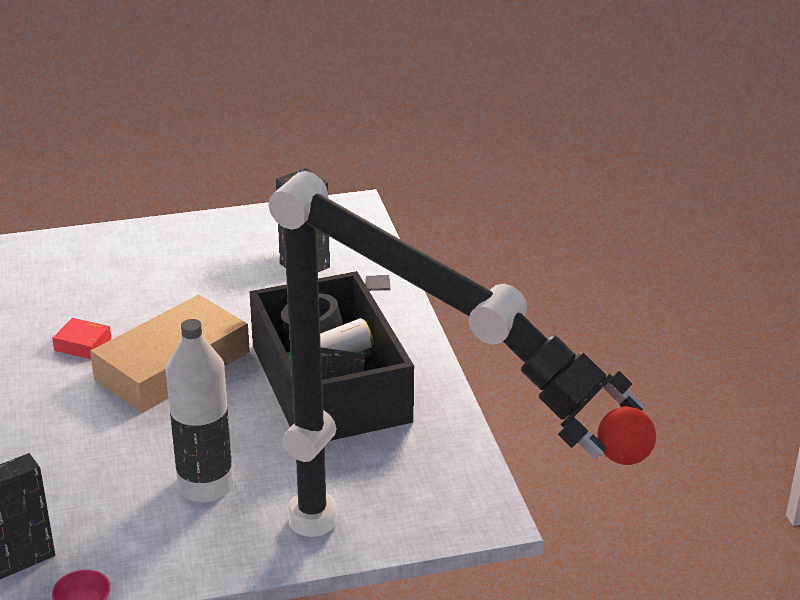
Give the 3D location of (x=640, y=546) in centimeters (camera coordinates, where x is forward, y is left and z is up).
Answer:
(337.7, -55.0, -56.4)

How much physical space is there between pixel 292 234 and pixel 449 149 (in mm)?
3020

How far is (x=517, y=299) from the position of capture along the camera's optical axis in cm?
191.8

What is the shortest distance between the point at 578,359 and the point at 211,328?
0.901 m

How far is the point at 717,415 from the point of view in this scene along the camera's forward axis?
3774mm

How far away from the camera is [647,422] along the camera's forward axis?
1875mm

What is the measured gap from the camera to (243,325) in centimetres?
260.8

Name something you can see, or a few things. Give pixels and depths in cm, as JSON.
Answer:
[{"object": "bottle", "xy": [199, 417], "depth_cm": 222.4}, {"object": "tile", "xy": [378, 282], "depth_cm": 283.0}]

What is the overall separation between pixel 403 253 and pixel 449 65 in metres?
3.658

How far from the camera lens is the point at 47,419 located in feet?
8.163

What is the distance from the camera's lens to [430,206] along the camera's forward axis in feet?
15.202

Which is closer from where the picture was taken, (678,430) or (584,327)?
(678,430)

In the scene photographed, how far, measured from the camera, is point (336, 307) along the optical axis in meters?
2.554

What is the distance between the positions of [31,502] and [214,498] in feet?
0.992

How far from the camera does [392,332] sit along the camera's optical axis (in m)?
2.496

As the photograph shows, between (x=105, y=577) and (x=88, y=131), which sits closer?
(x=105, y=577)

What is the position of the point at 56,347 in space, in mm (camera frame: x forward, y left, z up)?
(2642, 615, -85)

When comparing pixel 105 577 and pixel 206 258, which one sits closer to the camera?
pixel 105 577
